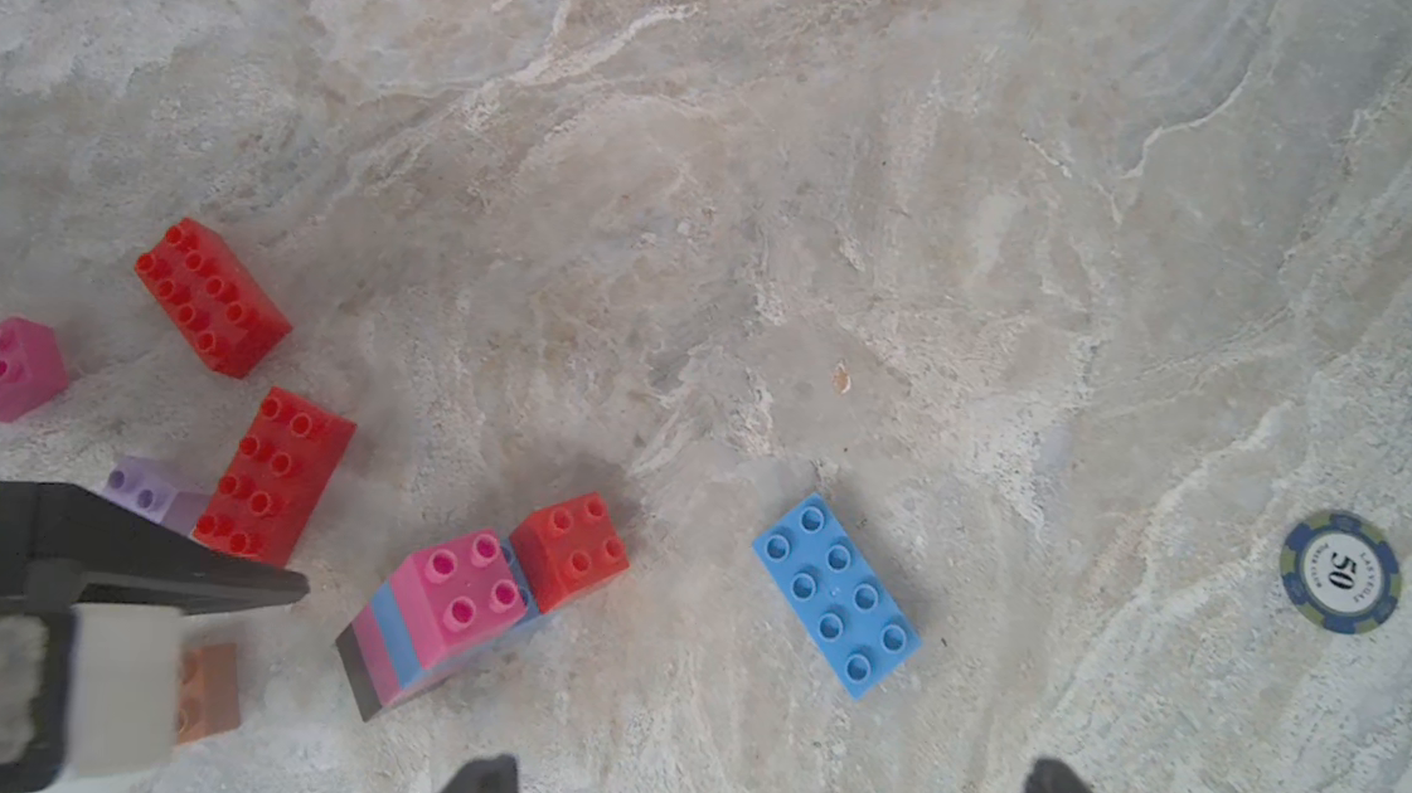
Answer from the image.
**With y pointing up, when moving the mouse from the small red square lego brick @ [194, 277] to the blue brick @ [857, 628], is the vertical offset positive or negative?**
negative

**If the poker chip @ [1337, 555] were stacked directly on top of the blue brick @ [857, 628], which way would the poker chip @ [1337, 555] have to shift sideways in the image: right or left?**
left

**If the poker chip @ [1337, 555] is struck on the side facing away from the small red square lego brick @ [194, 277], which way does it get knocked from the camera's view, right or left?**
left

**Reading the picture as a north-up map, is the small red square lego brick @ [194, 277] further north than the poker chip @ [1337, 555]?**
yes

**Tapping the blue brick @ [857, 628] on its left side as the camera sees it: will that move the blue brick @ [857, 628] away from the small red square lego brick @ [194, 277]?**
yes

